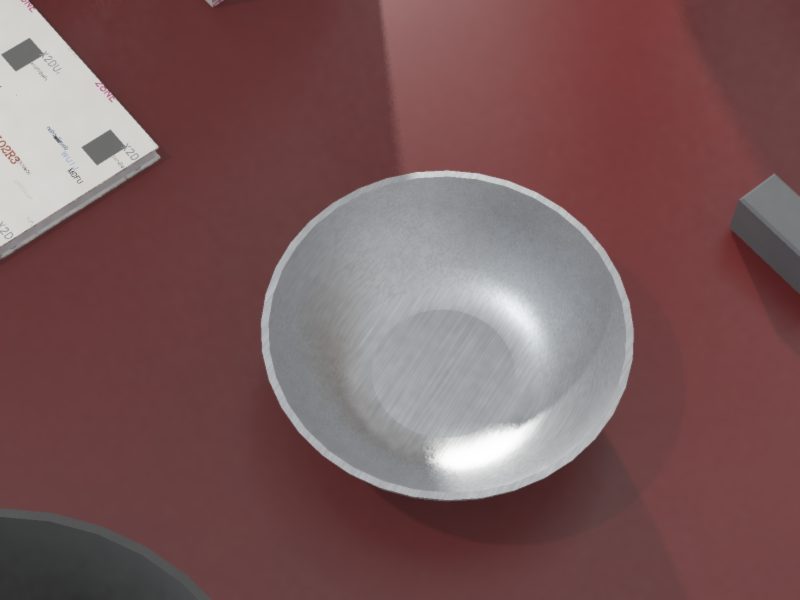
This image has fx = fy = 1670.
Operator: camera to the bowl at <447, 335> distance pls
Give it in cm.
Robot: 71.6cm
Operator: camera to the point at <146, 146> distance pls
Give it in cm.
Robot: 75.4cm
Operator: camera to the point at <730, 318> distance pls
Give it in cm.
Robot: 72.7cm
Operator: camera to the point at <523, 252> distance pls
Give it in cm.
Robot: 71.6cm
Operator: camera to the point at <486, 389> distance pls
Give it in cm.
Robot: 70.4cm
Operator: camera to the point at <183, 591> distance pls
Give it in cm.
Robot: 55.1cm
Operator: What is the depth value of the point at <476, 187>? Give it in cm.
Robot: 70.9cm
